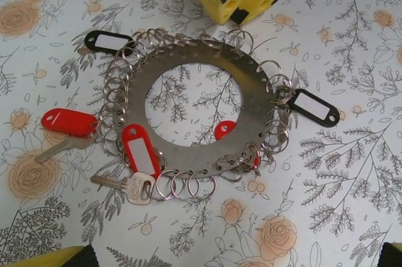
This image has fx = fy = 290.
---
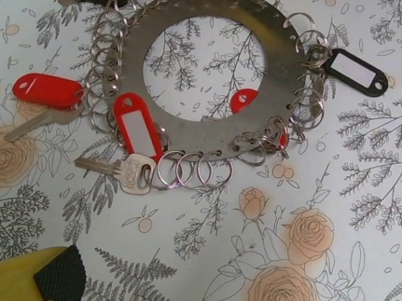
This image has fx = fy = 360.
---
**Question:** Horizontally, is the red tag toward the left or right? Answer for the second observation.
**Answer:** left

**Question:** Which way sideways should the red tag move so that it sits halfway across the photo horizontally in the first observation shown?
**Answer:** right

